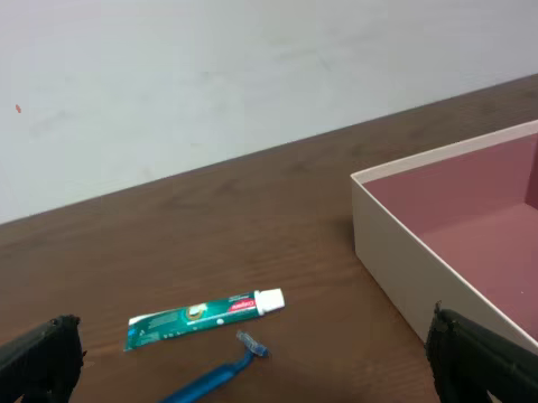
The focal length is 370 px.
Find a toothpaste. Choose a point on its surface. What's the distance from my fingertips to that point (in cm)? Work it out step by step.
Where the fingertips would meet: pixel (243, 330), depth ≈ 9.5 cm
Toothpaste: pixel (158, 326), depth ≈ 32.2 cm
Ahead = object depth - fingertip depth = 32.2 - 9.5 = 22.7 cm
Right of the fingertips ≈ -7.8 cm
Down from the fingertips ≈ 7.7 cm
Total distance = sqrt(ahead^2 + right^2 + down^2) = sqrt(22.7^2 + (-7.8)^2 + 7.7^2) = 25.2 cm
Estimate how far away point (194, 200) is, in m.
0.524
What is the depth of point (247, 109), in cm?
58.9
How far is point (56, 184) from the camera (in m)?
0.583
